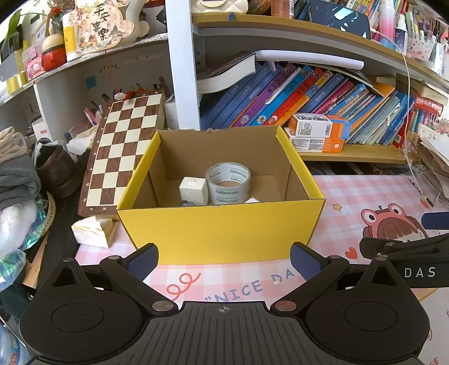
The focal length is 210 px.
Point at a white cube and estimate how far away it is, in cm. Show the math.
Pixel: (192, 188)
Opposite edges: (179, 191), (207, 191)
Apparent size = 207 − 179 = 28 px
Real size ≈ 4.8 cm
Depth = focal length × real size / apparent size = 210 × 4.8 / 28 = 36.0 cm
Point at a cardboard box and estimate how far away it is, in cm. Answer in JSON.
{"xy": [262, 231], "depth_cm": 24.5}
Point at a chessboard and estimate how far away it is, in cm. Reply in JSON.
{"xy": [128, 124], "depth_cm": 38.3}
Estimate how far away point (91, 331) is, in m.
0.04
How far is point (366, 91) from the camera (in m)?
0.42
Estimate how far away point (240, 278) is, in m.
0.28
